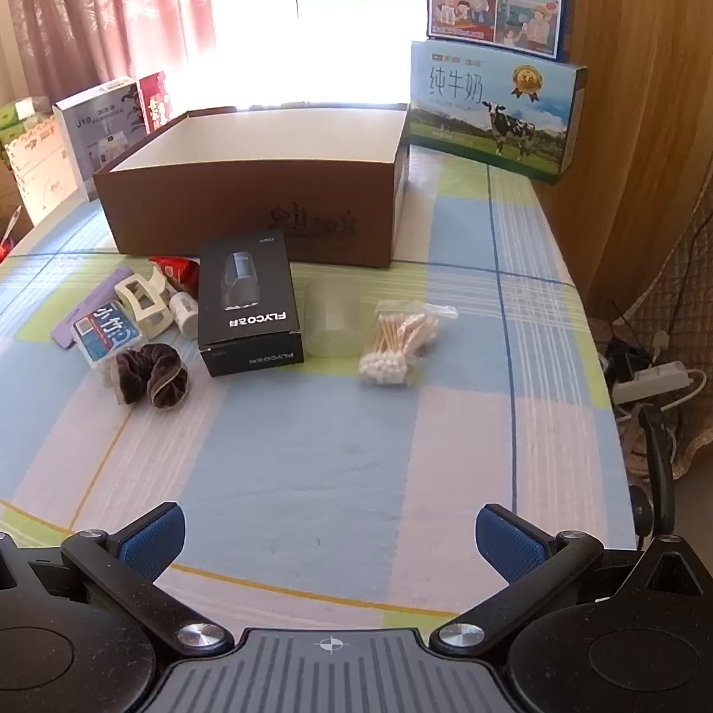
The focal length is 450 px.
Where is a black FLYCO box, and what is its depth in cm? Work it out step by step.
Location: (249, 307)
Edges: (198, 311), (294, 295)
Size in the image = √((294 - 198)² + (311 - 295)²) = 97 px
True size ≈ 7.9 cm
Distance = focal length · true size / size in the image = 450 · 7.9 / 97 = 36.6 cm
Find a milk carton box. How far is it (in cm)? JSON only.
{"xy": [493, 117], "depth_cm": 56.7}
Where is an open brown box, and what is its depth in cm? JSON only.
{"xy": [255, 215], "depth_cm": 42.9}
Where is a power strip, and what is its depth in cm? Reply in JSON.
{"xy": [653, 382], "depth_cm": 63.8}
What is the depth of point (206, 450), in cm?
31.6
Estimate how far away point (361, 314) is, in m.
0.41
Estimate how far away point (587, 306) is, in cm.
95.0
